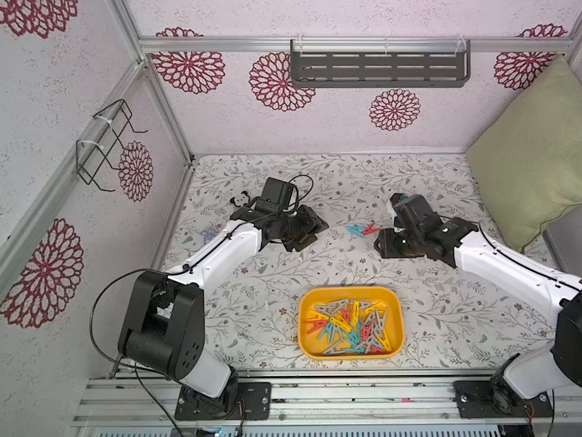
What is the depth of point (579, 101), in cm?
89.2
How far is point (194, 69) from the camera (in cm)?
102.3
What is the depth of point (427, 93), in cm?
111.0
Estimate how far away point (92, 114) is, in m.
0.797
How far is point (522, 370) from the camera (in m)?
0.606
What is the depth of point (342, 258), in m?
0.985
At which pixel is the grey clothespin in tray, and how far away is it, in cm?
(334, 351), 81.2 cm
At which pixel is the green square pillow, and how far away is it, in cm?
(552, 154), 87.0 cm
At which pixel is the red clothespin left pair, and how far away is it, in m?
(317, 324), 0.847 m
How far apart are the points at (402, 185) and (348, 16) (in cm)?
54.3
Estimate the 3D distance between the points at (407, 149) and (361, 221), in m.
0.360
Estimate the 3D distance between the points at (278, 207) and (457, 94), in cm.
74.0
